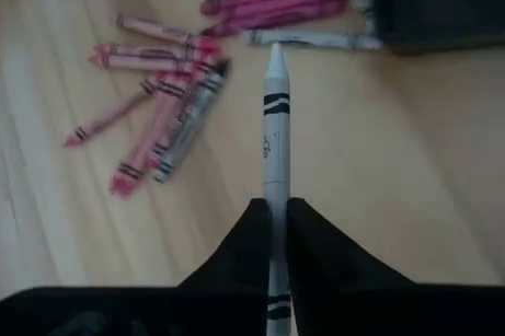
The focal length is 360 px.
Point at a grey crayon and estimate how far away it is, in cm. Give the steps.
Pixel: (193, 116)
Edge pixels: (160, 182), (219, 64)
Span in the image = √((219 - 160)² + (182 - 64)²) = 132 px
True span ≈ 8.7 cm
Depth = focal length × true span / span in the image = 360 × 8.7 / 132 = 23.7 cm
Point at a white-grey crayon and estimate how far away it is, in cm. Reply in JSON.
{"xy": [276, 99], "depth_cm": 10.4}
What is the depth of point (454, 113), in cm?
19.0
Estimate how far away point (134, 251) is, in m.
0.235
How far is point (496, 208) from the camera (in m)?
0.179
